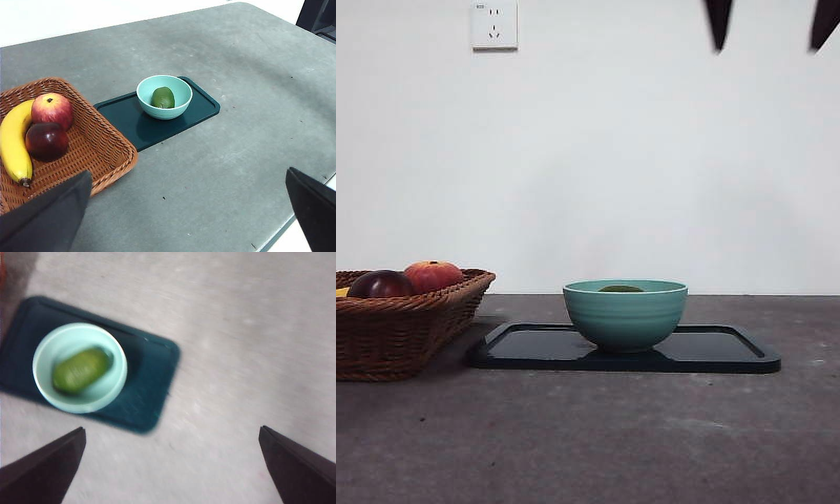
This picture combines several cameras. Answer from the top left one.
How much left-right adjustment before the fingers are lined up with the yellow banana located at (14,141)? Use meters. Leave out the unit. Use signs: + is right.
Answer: -0.285
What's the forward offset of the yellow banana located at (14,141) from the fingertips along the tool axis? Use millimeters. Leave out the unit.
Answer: 280
